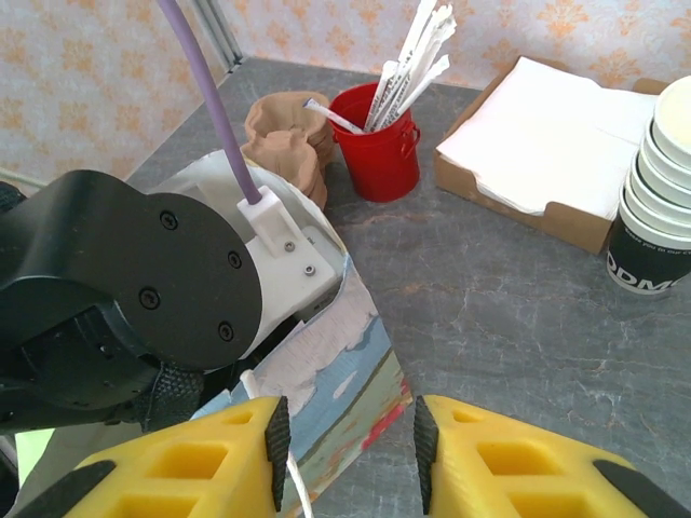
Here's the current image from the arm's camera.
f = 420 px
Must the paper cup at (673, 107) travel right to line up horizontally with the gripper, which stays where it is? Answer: No
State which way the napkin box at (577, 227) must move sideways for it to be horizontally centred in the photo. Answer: left
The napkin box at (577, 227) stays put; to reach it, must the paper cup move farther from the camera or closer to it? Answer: farther
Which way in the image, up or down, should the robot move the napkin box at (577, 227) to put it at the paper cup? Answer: up
